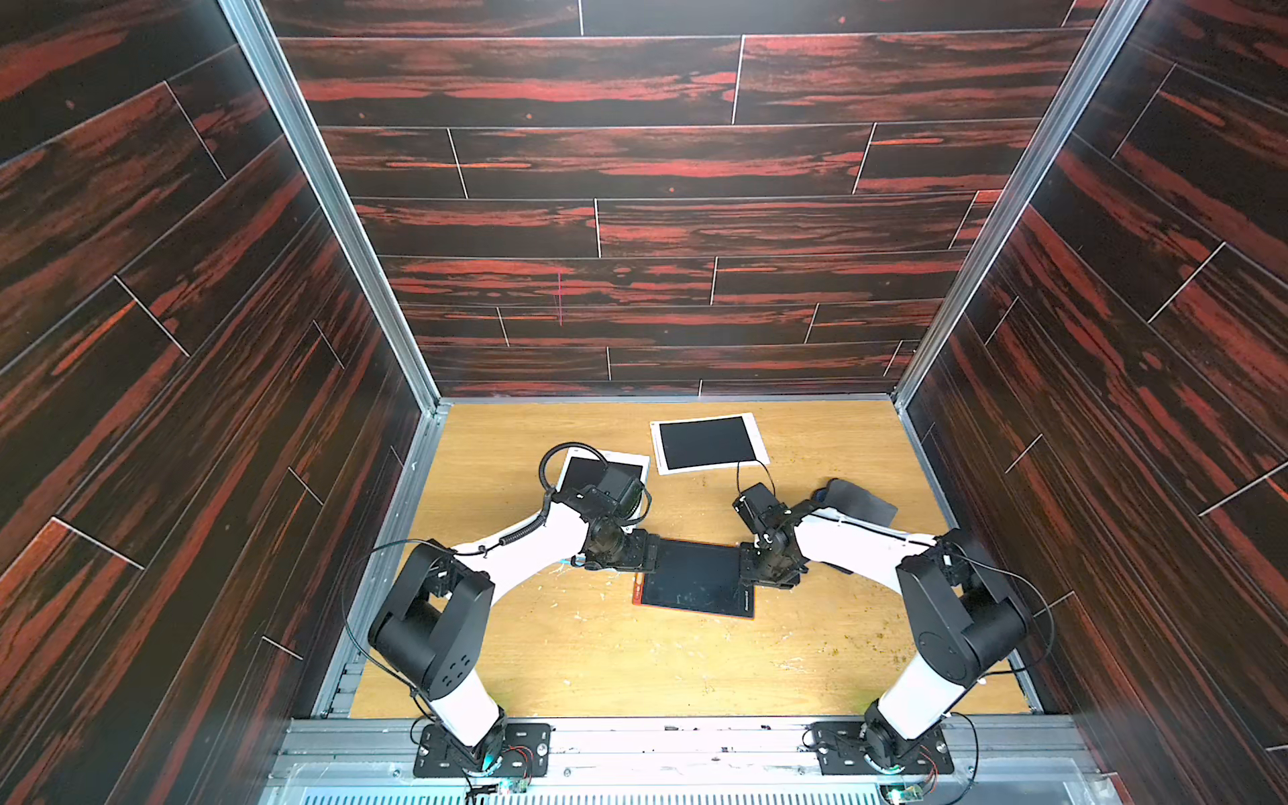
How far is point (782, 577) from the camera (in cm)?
82.8
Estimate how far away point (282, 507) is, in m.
0.766
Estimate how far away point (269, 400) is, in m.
0.732
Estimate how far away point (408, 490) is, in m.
1.102
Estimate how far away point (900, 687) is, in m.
0.607
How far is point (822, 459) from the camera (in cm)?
110.9
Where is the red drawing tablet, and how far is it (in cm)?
(700, 581), 90.9 cm
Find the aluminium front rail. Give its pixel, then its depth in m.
(595, 763), 0.747 m
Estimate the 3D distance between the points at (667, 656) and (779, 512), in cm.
32.1
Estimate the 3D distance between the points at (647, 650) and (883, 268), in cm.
85.4
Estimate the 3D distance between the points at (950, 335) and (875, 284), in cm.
22.8
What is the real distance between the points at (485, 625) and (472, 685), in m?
0.138
